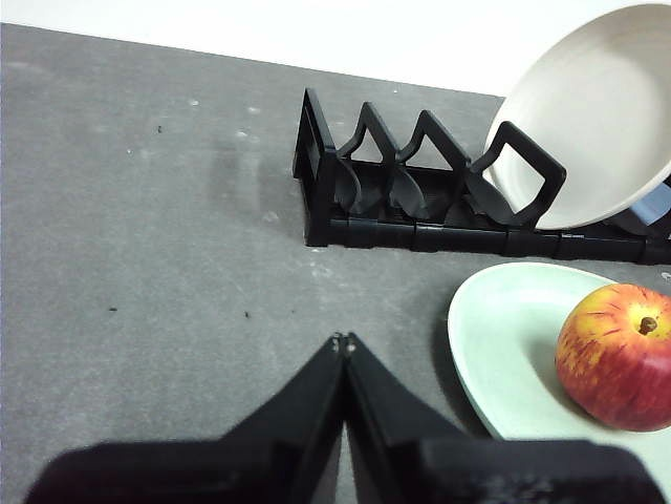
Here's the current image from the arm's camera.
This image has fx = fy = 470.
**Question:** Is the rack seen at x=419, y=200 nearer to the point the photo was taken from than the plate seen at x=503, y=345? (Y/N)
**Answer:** N

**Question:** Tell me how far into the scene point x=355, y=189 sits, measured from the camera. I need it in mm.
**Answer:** ~379 mm

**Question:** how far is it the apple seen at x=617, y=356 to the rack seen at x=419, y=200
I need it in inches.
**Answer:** ~7.6 in

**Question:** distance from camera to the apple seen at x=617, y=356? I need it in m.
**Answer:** ~0.232 m

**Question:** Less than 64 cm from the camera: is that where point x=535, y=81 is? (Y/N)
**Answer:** Y

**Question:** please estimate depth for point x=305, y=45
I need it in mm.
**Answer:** ~696 mm

